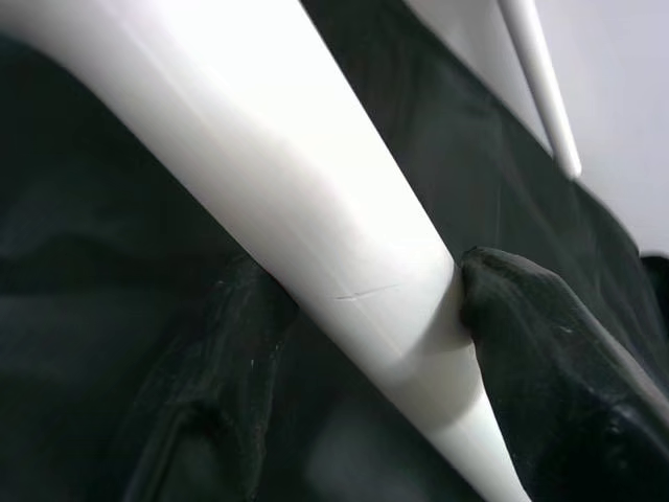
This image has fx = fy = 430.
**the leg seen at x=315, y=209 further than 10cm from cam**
No.

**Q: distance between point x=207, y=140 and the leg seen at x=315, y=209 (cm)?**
Estimated: 2cm.

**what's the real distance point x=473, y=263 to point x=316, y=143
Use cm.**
It comes to 4cm.

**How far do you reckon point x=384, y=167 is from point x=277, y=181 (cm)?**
Roughly 2cm.

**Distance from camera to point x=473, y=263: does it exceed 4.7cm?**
Yes.

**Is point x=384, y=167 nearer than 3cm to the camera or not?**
No.

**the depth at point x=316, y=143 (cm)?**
About 7cm.

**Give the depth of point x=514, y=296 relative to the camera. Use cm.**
About 7cm.

